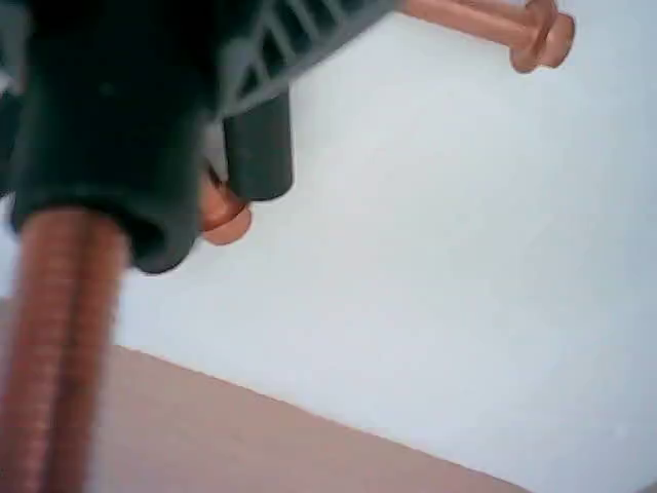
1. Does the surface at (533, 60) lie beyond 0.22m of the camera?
No.
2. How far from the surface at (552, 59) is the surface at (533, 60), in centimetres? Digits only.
0.4
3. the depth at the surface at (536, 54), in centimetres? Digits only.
10.6
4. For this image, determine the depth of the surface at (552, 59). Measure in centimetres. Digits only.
10.5
